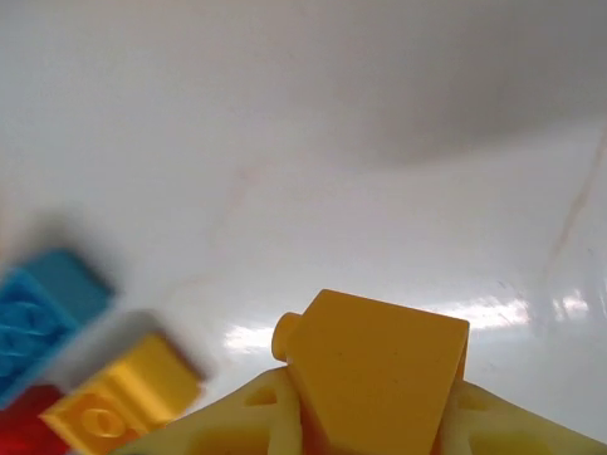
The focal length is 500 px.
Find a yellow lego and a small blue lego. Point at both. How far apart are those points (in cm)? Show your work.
Yellow lego: at (147, 387), depth ≈ 18.0 cm
Small blue lego: at (49, 297), depth ≈ 16.9 cm
Offset in the image plane ≈ 4.5 cm
Depth offset = 18.0 − 16.9 = 1.1 cm
Total distance = √(offset in the image plane² + depth offset²) = √(4.5² + 1.1²) = 4.6 cm
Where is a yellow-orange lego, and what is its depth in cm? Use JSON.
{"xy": [373, 366], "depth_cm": 8.2}
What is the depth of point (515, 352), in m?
0.168
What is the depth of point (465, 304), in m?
0.166
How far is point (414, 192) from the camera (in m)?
0.157
